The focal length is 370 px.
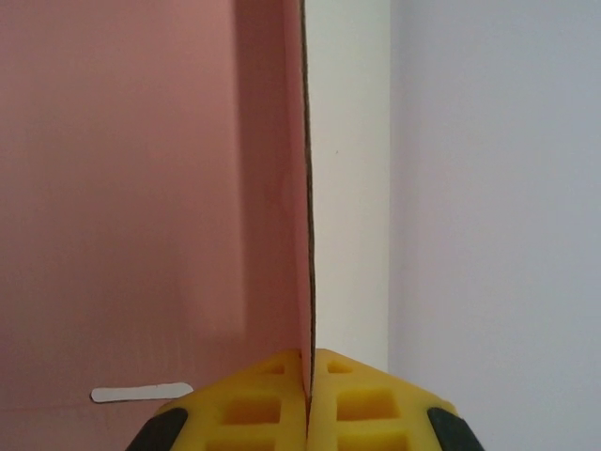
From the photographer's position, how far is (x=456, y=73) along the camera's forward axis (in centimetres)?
49.2

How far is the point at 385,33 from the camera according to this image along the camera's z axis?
0.474 m

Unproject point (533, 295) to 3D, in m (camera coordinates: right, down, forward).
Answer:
(0.309, 0.094, 0.484)

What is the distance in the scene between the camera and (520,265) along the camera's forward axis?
1.597ft

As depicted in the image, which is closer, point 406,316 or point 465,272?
point 465,272

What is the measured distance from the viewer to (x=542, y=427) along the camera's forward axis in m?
0.504

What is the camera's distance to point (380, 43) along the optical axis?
459 mm

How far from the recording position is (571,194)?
44.5 cm

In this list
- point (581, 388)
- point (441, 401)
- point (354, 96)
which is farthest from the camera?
point (581, 388)

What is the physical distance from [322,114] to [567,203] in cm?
33.8

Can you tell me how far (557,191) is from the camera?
1.482 feet

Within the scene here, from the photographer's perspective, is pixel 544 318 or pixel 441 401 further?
pixel 544 318

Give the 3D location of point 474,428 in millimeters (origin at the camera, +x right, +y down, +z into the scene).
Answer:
(264, 312, 555)

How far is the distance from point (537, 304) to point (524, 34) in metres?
0.344

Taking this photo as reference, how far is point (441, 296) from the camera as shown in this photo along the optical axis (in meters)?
0.551

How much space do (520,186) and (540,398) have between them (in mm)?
294

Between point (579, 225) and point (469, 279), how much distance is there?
0.150 metres
